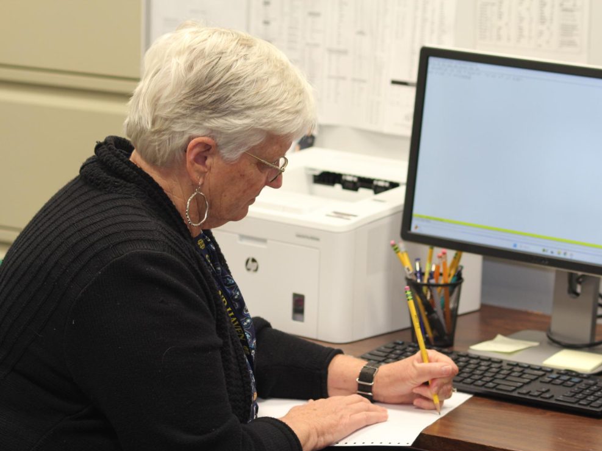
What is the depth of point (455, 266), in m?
2.647
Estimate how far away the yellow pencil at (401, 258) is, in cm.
262.6
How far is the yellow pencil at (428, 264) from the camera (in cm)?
264.7
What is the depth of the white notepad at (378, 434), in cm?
229.7
